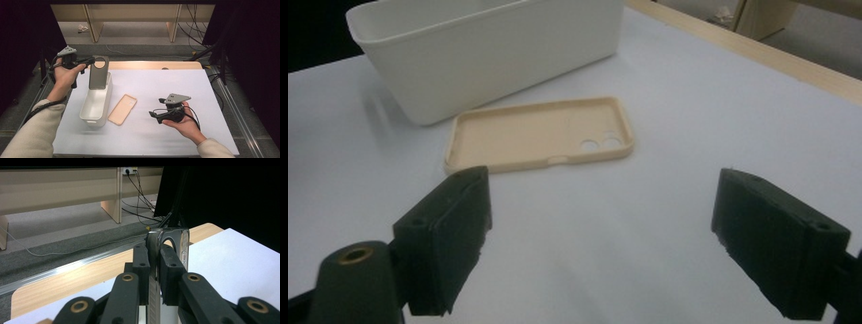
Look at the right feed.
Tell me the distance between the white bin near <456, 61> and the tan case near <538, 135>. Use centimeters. 10.1 centimeters
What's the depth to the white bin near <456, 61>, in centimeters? 26.9 centimeters
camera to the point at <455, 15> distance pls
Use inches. 13.0 inches
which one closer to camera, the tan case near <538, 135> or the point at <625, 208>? The point at <625, 208>
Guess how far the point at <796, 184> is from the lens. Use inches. 9.3 inches
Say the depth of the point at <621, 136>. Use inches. 11.0 inches
